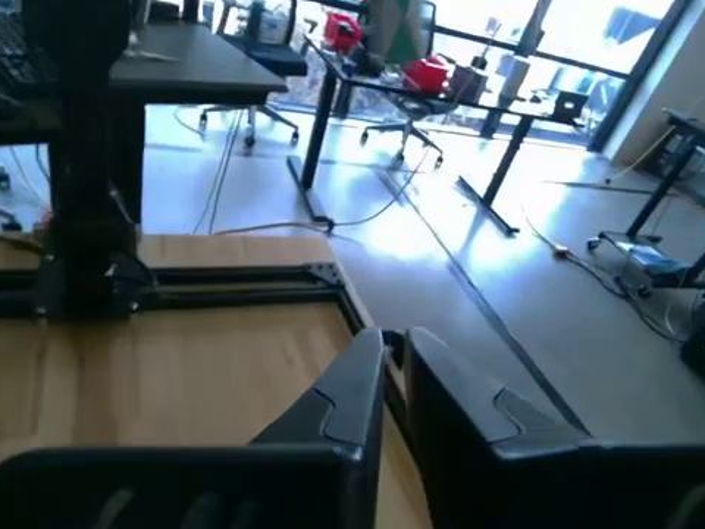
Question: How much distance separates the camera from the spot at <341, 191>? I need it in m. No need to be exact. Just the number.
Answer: 3.0

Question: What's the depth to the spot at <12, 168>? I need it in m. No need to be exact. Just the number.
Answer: 2.3

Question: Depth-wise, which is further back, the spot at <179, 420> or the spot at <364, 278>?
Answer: spot at <364, 278>

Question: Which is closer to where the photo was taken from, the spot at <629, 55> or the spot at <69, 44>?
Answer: spot at <69, 44>

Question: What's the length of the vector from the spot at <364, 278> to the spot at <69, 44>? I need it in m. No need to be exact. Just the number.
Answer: 2.0

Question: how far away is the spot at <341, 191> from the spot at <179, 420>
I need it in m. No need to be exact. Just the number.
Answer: 2.6

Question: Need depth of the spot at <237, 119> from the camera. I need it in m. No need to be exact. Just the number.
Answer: 3.5

